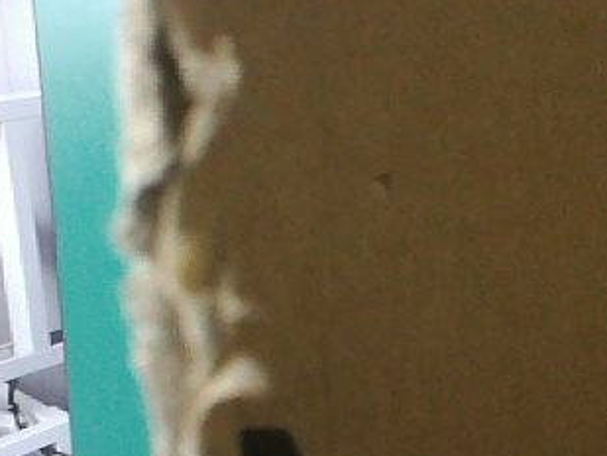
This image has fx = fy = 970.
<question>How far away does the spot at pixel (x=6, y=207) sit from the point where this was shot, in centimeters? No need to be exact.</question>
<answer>Approximately 202 centimeters.</answer>
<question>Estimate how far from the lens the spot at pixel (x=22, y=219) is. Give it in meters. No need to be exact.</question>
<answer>About 2.04 meters from the camera.</answer>
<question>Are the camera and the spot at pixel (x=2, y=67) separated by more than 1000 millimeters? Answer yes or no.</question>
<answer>yes</answer>
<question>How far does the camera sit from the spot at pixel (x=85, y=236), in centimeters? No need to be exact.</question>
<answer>53 centimeters or so.</answer>
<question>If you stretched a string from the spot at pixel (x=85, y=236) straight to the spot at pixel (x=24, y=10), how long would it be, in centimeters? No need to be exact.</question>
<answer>They're about 172 centimeters apart.</answer>
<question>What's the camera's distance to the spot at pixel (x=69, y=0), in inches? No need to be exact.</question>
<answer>19 inches from the camera.</answer>
